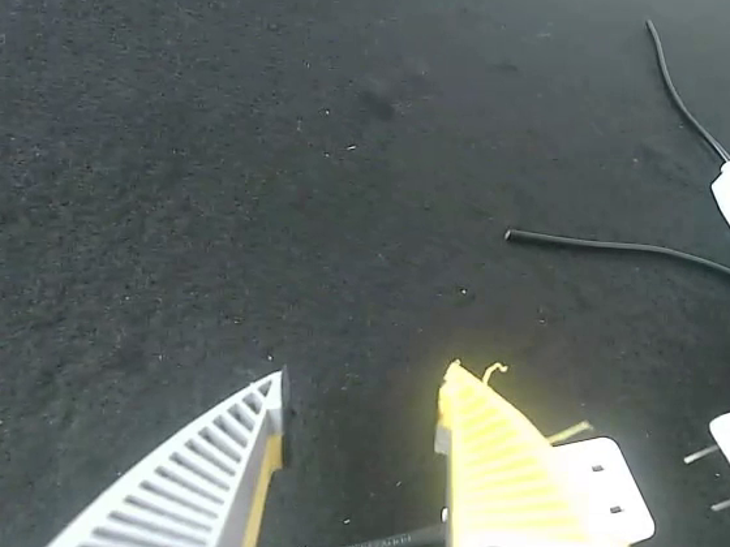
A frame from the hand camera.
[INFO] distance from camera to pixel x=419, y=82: 0.297m.
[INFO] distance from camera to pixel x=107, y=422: 0.176m.
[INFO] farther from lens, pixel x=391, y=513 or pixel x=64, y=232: Pixel x=64, y=232.
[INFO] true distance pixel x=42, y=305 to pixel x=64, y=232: 0.030m.
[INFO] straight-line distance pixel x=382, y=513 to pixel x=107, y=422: 0.087m.
